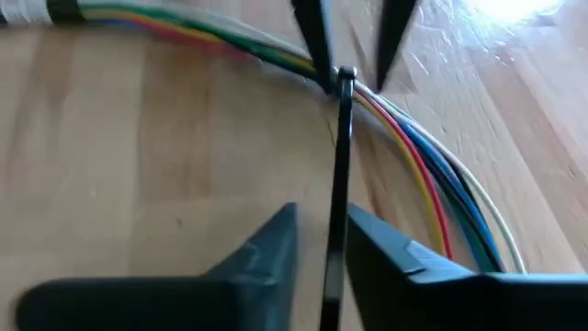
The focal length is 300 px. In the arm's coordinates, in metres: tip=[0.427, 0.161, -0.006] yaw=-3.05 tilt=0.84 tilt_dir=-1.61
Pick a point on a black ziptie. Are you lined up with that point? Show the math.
Black ziptie: pixel (342, 147)
Where the gripper would land, going straight down: (320, 222)
Offset right in the image ≈ 0.008 m
Offset up in the image ≈ 0.028 m
Image right, in the arm's axes = (cos(yaw), sin(yaw)) = (cos(-3.05), sin(-3.05)) = (-0.996, -0.091)
Image up, in the arm's axes = (-sin(yaw), cos(yaw)) = (0.091, -0.996)
Move = offset right × image right + offset up × image up = 0.008 × (-0.996, -0.091) + 0.028 × (0.091, -0.996) = (-0.005, -0.029) m
Target = tip + move = (0.427, 0.161) + (-0.005, -0.029) = (0.422, 0.132) m
Distance to move = √((-0.005)² + (-0.029)²) = 0.029 m
Lined up (within 0.02 m)? 0.029 ≥ 0.02, so no
